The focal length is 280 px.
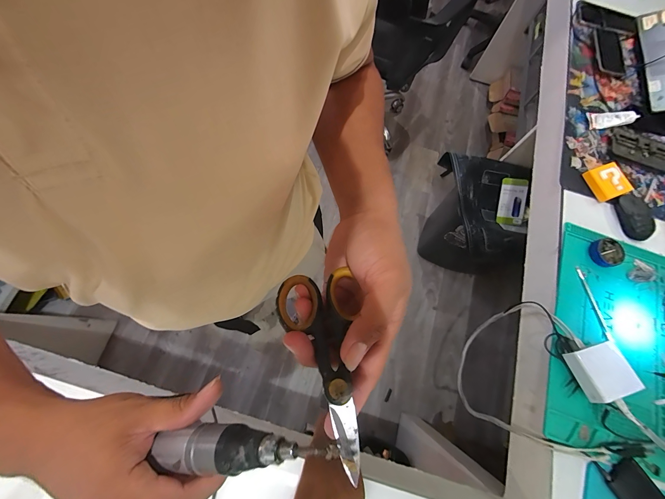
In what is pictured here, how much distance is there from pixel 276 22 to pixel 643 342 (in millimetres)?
807

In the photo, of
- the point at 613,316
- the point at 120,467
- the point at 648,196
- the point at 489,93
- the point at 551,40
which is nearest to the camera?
the point at 120,467

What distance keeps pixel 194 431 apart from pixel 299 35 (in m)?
0.279

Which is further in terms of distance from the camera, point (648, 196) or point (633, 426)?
point (648, 196)

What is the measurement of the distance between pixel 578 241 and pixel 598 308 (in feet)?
0.475

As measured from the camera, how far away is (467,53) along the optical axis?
1671mm

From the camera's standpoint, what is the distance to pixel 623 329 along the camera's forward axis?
21.84 inches

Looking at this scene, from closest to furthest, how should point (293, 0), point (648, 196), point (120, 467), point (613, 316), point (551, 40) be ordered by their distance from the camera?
point (293, 0)
point (120, 467)
point (613, 316)
point (648, 196)
point (551, 40)

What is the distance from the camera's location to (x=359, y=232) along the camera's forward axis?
0.216 metres

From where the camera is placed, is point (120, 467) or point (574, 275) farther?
point (574, 275)

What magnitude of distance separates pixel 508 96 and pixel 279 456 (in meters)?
1.888

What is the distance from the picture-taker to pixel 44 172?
0.431 ft

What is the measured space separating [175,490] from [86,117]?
0.234m

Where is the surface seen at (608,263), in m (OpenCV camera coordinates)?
(0.586, 0.030, 0.597)

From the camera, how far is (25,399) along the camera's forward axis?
0.215 metres

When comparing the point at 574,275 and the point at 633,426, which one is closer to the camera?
the point at 633,426

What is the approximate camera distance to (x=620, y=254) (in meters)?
0.598

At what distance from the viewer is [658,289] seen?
0.594m

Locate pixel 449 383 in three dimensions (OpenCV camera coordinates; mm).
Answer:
(491, 563, 1181)

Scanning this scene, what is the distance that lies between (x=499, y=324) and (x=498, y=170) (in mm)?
689

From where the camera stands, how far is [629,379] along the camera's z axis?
485 mm

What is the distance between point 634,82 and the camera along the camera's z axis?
748 mm

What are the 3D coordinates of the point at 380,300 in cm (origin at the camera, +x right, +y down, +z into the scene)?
(3.3, 3.5, 19.0)
